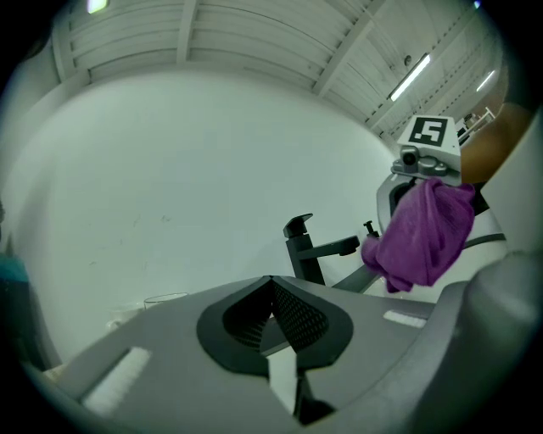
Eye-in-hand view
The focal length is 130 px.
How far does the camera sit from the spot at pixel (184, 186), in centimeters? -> 27.5cm.
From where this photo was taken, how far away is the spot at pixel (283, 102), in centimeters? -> 75.6cm.
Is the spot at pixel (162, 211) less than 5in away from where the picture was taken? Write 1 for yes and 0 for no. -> 0
